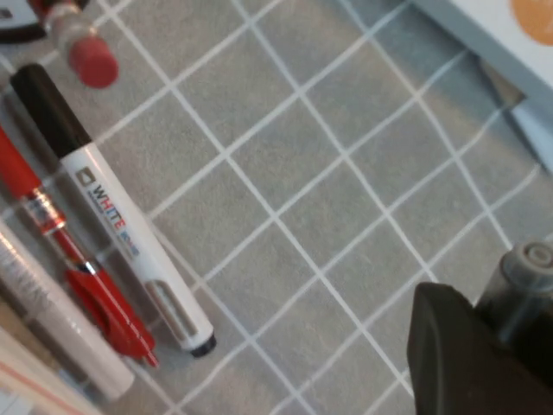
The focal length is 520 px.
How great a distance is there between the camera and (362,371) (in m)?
0.278

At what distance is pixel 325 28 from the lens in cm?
25.2

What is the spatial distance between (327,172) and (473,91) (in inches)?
3.66

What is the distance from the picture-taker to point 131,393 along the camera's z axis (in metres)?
0.245

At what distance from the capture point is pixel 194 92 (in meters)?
0.238

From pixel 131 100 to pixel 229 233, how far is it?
74 mm

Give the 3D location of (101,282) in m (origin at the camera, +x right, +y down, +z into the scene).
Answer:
(-0.073, 0.029, 0.226)

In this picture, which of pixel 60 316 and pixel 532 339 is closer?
pixel 532 339

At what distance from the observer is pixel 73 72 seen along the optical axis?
8.75 inches

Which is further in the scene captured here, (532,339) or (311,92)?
(311,92)

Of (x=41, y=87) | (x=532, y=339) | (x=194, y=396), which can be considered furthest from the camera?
(x=194, y=396)

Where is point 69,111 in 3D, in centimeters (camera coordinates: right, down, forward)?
(-8.2, -4.2, 21.4)

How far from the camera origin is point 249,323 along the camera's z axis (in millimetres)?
257

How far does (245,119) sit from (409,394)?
0.173m

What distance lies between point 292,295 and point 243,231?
0.042 meters

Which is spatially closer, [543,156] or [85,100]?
[85,100]

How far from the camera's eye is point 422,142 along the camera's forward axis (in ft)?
0.894

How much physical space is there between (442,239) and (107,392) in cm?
18.4

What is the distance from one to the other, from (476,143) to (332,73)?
90 mm

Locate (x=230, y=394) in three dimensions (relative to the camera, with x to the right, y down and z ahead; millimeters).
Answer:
(-20, 88, 258)

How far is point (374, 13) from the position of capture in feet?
0.850

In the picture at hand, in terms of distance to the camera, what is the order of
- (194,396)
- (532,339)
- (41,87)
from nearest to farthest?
1. (532,339)
2. (41,87)
3. (194,396)

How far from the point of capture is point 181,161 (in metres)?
0.238
